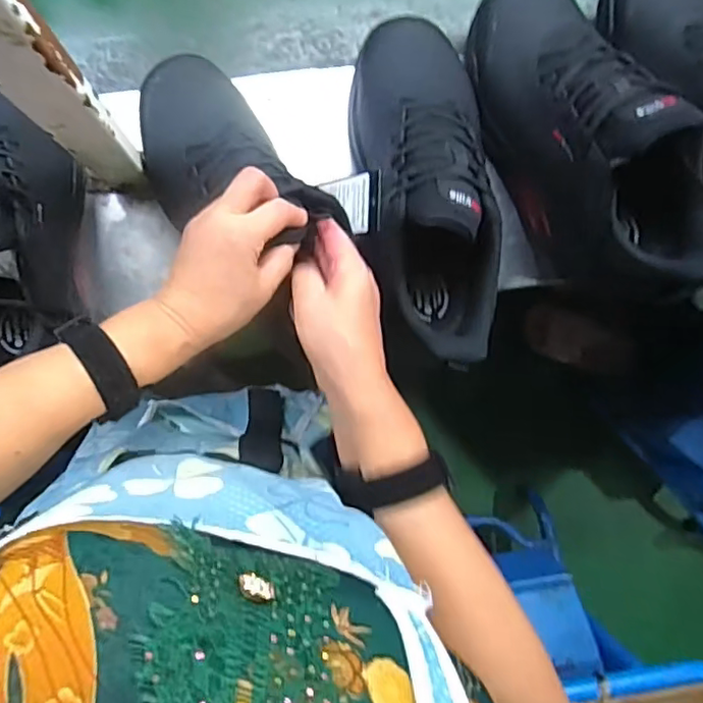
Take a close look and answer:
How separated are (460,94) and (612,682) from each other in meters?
0.678

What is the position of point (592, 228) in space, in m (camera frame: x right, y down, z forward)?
(0.197, -0.107, 0.508)

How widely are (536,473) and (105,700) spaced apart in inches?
47.95

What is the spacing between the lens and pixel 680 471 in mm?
1198

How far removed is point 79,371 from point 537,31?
46.6 centimetres

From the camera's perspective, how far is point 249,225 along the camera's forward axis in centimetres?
36.4

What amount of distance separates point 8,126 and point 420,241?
0.363m

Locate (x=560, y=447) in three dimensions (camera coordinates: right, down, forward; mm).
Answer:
(413, 179, 1299)

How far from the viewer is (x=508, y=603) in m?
0.352

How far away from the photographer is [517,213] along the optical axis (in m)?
0.579

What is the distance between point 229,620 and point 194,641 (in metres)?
0.015

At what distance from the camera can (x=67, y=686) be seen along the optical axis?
0.550 ft

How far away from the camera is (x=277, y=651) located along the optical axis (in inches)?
7.93

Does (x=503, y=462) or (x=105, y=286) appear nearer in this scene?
(x=105, y=286)

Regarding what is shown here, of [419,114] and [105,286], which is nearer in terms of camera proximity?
[419,114]

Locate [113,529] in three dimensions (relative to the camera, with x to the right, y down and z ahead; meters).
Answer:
(-0.087, 0.062, 0.215)

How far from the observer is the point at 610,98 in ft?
1.489

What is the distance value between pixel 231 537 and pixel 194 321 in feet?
0.485

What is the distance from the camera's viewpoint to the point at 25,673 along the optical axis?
16.6 cm

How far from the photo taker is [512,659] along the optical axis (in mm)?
334

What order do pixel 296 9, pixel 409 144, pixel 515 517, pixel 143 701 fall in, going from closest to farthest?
pixel 143 701 < pixel 409 144 < pixel 296 9 < pixel 515 517

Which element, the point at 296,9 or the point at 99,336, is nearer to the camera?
the point at 99,336

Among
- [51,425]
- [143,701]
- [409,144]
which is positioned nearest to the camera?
[143,701]
